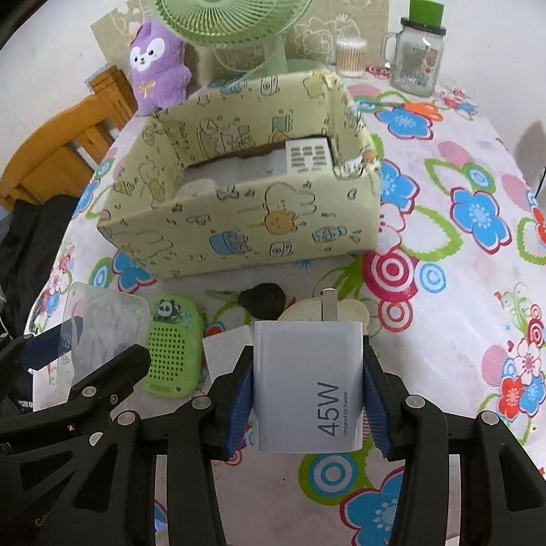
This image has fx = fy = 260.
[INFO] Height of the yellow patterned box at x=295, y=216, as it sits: 3.9 inches.
